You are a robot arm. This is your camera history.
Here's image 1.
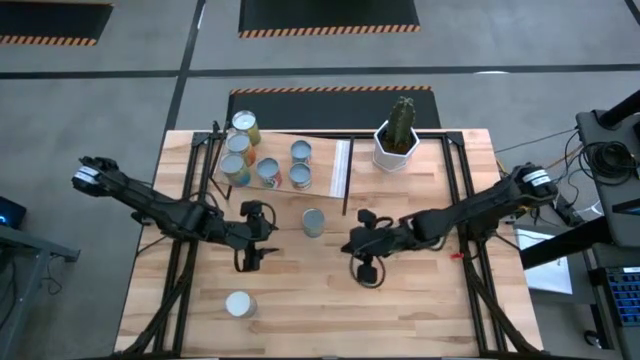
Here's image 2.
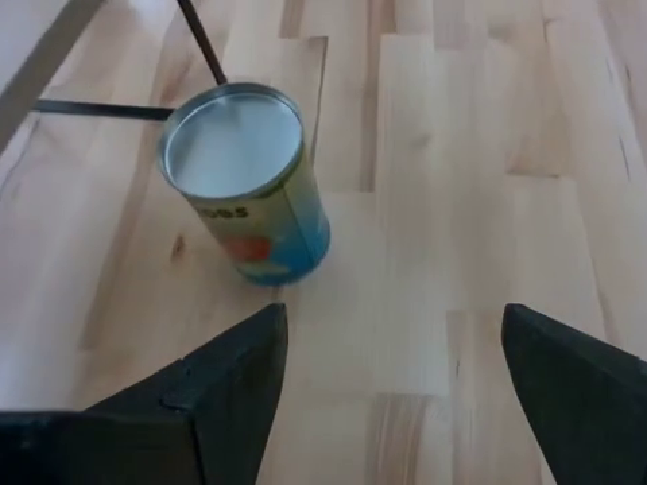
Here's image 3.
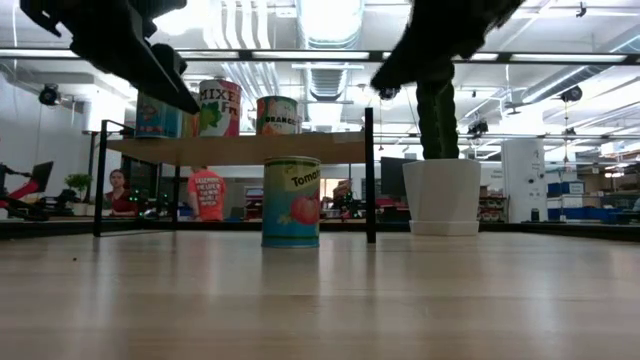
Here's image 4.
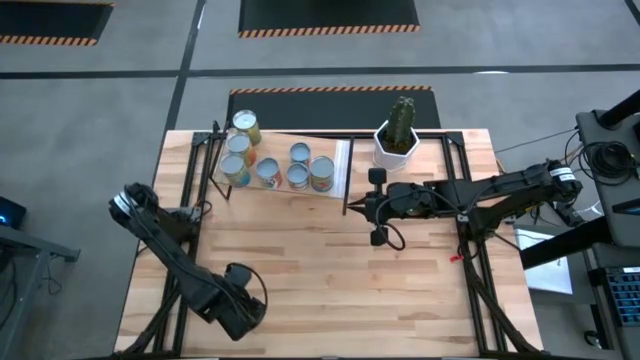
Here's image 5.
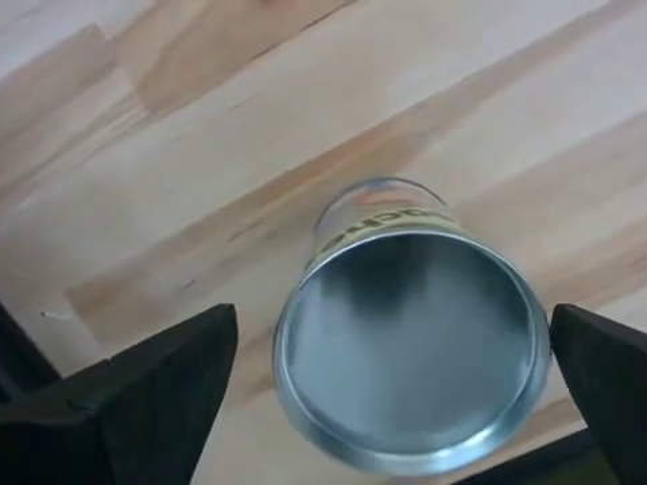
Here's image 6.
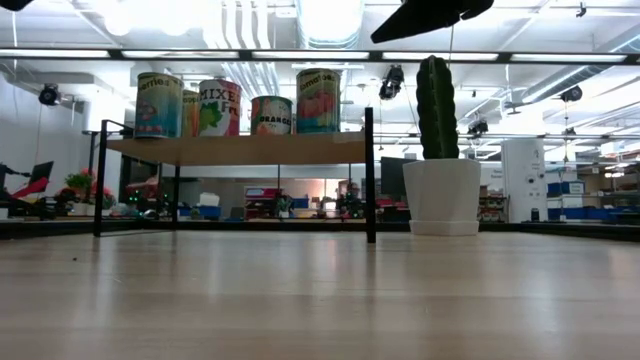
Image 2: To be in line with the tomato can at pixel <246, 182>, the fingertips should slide 6 cm left.
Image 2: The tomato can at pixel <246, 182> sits 19 cm from the camera.
